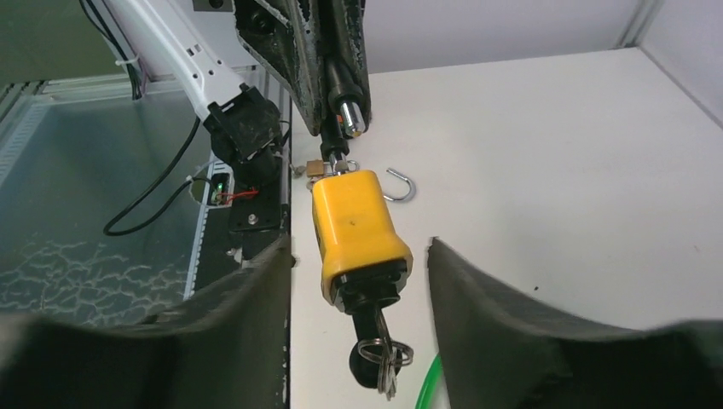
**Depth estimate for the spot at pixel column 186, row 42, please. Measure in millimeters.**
approximately 421 mm

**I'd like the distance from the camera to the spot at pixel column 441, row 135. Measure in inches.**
approximately 24.1 in

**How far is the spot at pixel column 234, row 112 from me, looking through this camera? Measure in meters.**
approximately 0.446 m

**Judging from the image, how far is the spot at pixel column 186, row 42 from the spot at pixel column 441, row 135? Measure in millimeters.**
approximately 391 mm

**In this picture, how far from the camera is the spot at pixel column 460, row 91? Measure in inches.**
approximately 26.8 in

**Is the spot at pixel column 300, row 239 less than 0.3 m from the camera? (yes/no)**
no

